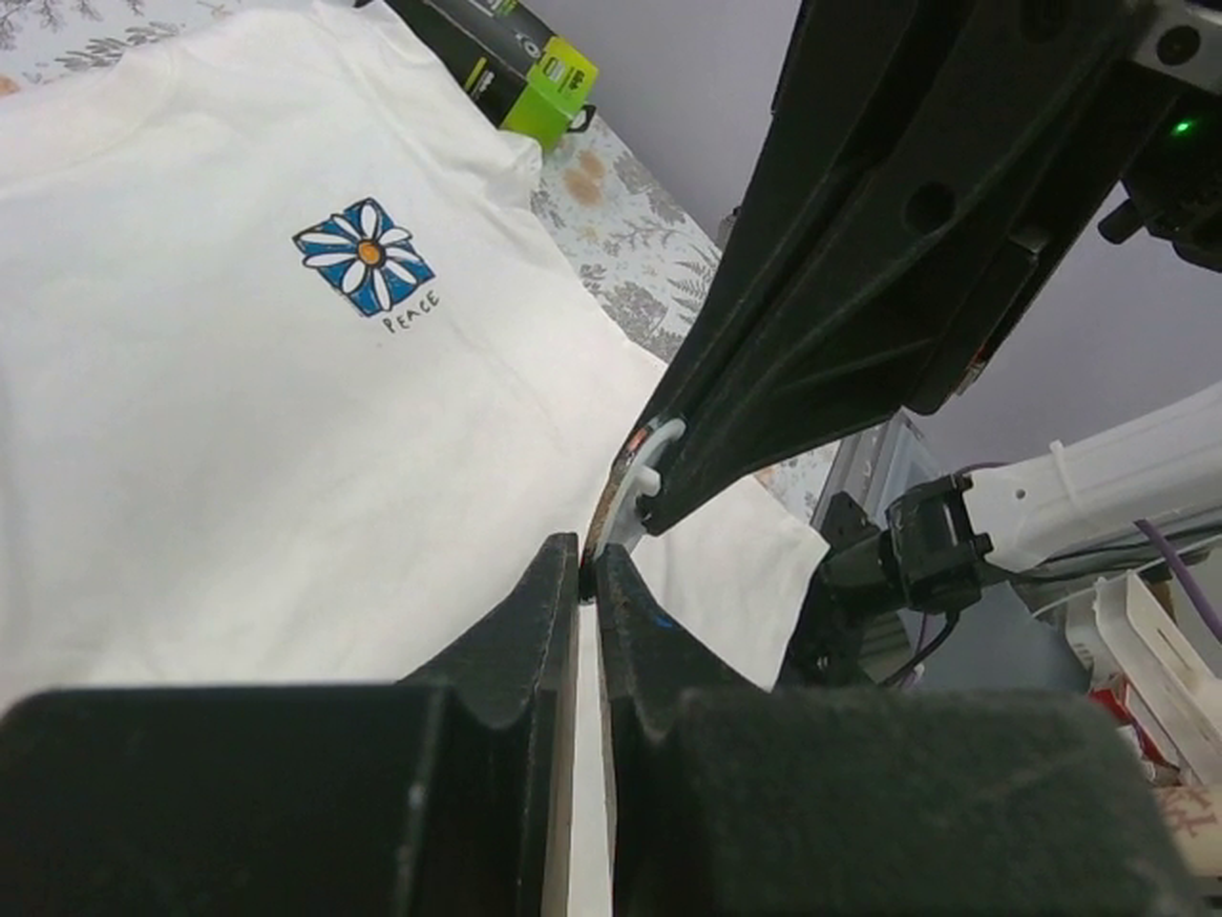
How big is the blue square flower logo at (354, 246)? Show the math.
Real size: about 7.2 cm
Opposite edges: (332, 214), (396, 305)
Size in pixels = sqrt((396 - 332)^2 + (305 - 214)^2) = 111 px
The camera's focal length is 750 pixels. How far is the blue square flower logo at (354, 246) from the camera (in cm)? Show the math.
Distance from the camera = focal length * real size / size in pixels = 750 * 7.2 / 111 = 48.6 cm
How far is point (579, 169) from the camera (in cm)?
67.5
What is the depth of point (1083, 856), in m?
0.03
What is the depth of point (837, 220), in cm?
14.3
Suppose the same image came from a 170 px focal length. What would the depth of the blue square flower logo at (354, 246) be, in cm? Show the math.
Distance from the camera = focal length * real size / size in pixels = 170 * 7.2 / 111 = 11.0 cm
